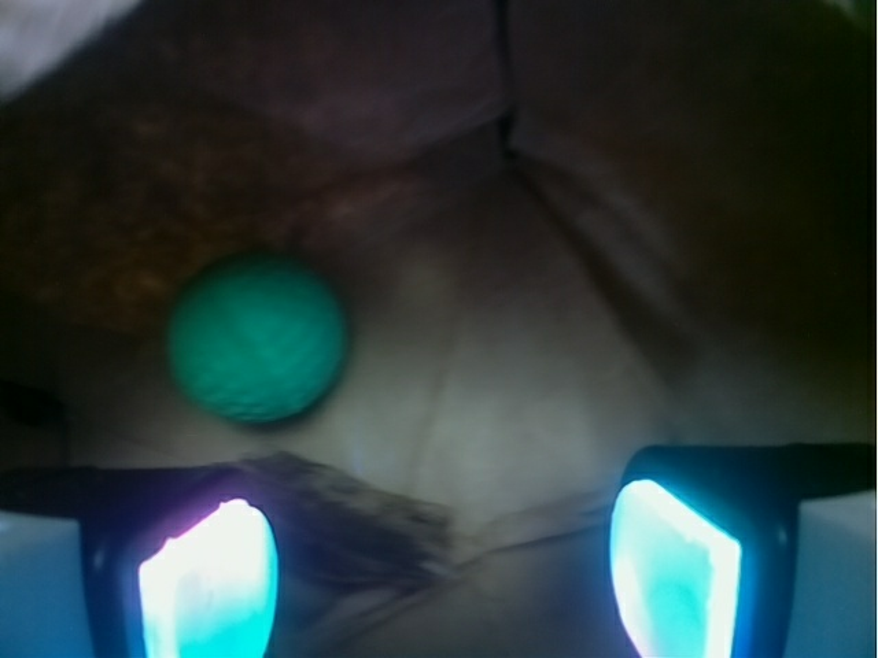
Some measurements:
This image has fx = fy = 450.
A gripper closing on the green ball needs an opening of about 3.9 cm.
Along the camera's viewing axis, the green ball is 9.2 cm out.
